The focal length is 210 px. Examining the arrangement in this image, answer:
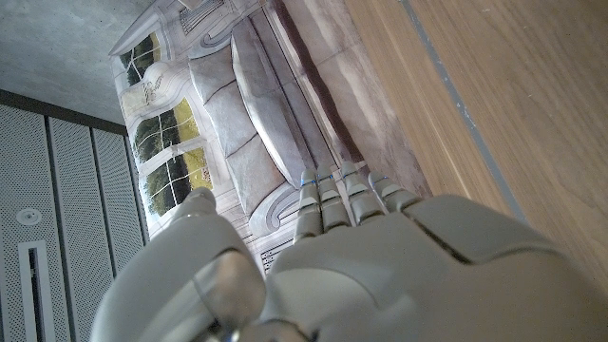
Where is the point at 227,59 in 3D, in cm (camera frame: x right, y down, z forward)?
(-24.4, -36.7, 71.8)

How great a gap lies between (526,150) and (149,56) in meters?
1.109

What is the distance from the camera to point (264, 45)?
2.263ft

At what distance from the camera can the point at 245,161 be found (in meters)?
0.657

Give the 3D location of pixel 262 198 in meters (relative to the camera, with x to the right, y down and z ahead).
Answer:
(-0.108, 0.058, 0.622)

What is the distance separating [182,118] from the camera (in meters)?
0.759

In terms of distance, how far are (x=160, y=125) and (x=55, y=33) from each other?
0.705 metres

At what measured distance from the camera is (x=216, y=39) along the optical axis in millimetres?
756

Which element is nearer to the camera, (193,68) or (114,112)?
(193,68)

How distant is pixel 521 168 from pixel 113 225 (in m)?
1.704

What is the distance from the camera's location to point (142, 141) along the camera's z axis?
2.453 feet

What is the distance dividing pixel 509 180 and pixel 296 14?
68.5cm

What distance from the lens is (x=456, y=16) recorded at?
23.3cm

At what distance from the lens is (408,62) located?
382 mm

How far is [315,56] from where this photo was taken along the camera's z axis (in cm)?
63.5

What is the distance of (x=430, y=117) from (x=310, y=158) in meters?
0.284

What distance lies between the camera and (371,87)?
581 mm

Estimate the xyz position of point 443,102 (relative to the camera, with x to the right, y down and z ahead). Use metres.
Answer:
(0.218, -0.104, 0.320)

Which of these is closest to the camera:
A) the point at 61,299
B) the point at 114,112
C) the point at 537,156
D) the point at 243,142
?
the point at 537,156

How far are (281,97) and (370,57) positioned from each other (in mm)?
268

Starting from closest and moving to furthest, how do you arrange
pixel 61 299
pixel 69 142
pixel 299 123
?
1. pixel 299 123
2. pixel 61 299
3. pixel 69 142

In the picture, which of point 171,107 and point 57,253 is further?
point 57,253
